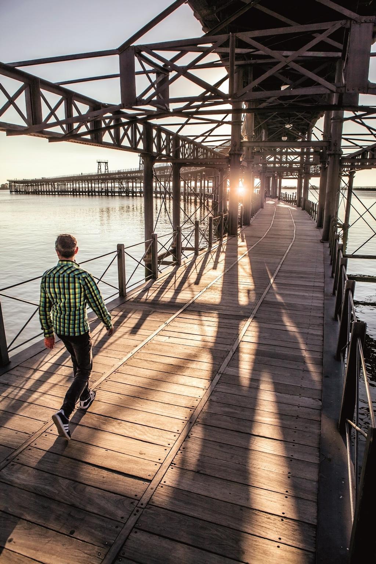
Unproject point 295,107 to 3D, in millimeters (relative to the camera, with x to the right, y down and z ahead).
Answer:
(2898, -4717, 9750)

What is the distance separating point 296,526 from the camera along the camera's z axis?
9.30 feet

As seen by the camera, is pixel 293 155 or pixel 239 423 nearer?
pixel 239 423

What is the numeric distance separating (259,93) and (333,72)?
37.8 ft

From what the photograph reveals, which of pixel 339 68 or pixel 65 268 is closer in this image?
pixel 65 268

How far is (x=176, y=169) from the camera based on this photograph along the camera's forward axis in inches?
671

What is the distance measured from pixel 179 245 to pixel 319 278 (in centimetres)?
472

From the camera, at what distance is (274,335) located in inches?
255

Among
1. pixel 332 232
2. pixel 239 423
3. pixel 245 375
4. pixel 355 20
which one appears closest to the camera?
pixel 239 423

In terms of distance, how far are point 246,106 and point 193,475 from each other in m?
25.1

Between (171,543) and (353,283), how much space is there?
13.8ft

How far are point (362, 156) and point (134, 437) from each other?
71.2 ft

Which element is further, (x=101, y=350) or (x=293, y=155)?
(x=293, y=155)

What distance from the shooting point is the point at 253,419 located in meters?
4.13

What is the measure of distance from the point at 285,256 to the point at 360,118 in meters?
6.23

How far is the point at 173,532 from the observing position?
9.10 feet

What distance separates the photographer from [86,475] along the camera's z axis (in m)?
3.30

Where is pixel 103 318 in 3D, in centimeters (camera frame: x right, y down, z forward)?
(-97, 42, 414)

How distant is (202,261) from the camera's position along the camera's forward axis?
12852 millimetres

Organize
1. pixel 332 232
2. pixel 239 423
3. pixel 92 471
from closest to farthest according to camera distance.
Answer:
pixel 92 471 < pixel 239 423 < pixel 332 232

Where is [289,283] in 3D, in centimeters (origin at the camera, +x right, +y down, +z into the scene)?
(279, 5, 994)

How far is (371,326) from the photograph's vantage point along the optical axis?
45.9ft

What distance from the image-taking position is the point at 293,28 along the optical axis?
775 cm
